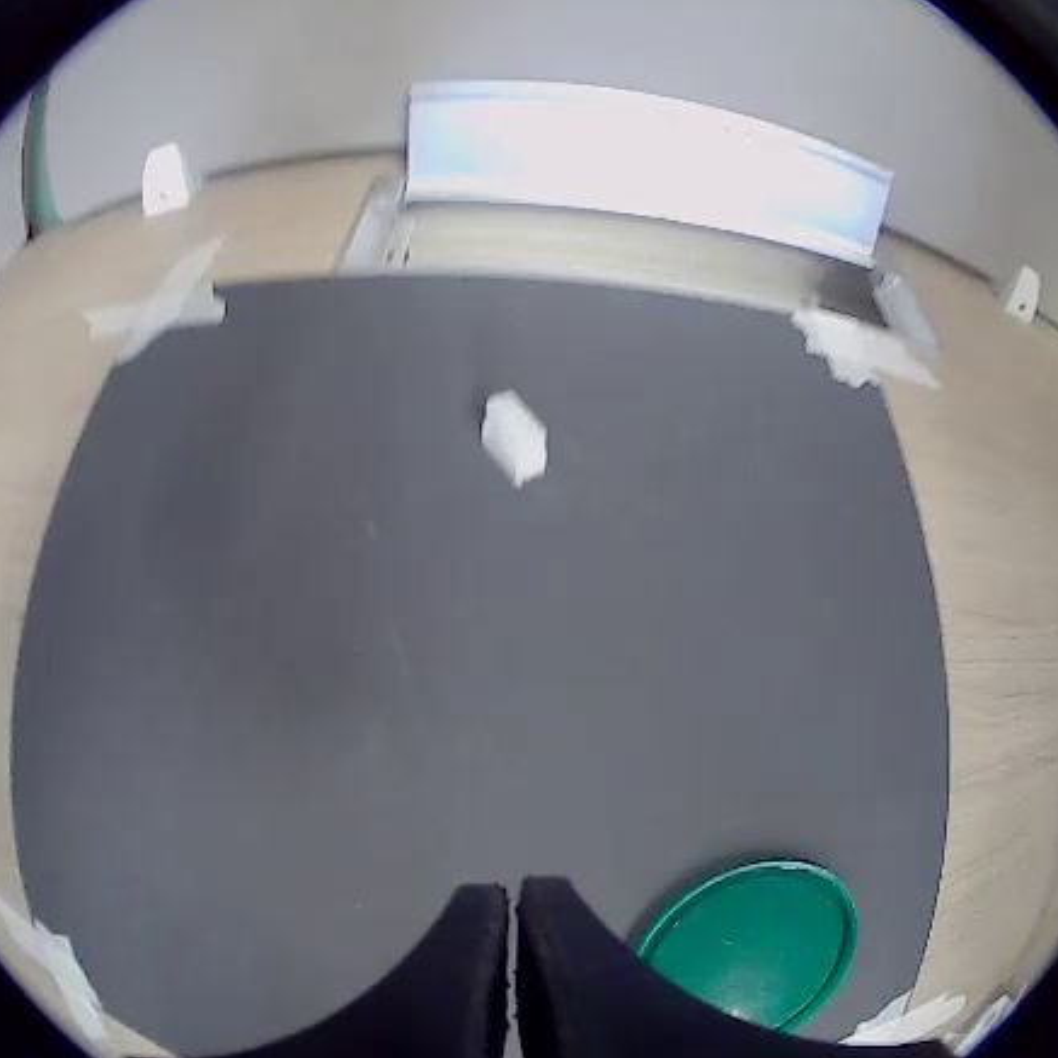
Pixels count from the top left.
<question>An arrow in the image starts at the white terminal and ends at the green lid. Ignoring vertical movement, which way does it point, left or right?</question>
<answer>right</answer>
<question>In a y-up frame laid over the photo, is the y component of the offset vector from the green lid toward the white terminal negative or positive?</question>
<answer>positive</answer>
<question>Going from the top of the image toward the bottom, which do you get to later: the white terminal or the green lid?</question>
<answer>the green lid</answer>
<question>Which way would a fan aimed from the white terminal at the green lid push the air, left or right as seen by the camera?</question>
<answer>right</answer>
